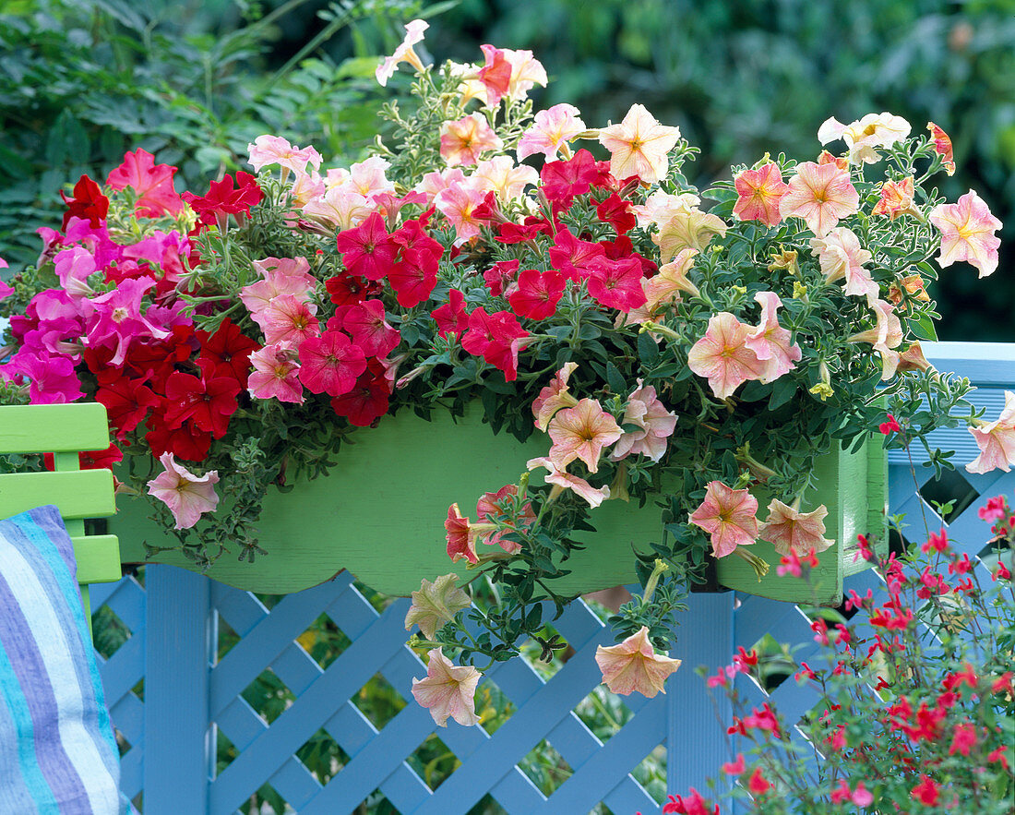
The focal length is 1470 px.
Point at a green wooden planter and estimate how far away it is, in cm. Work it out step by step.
Pixel: (464, 467)
Opposite edges: (111, 521), (884, 516)
Span in pixels = √((884 - 111)² + (521 - 516)²) = 773 px
Actual span ≈ 72.7 cm
Distance = focal length × actual span / span in pixels = 1470 × 72.7 / 773 = 138.3 cm
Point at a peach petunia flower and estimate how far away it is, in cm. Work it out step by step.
Pixel: (865, 135)
Opposite edges: (818, 139), (909, 131)
Span in pixels = √((909 - 818)² + (139 - 131)²) = 91 px
Actual span ≈ 8.0 cm
Distance = focal length × actual span / span in pixels = 1470 × 8.0 / 91 = 129.2 cm
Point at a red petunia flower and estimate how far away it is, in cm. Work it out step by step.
Pixel: (495, 339)
Opposite edges: (472, 309), (517, 377)
Span in pixels = √((517 - 472)² + (377 - 309)²) = 82 px
Actual span ≈ 6.6 cm
Distance = focal length × actual span / span in pixels = 1470 × 6.6 / 82 = 118.3 cm
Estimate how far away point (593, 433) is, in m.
1.208
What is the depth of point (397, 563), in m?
1.388
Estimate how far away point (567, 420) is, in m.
1.208
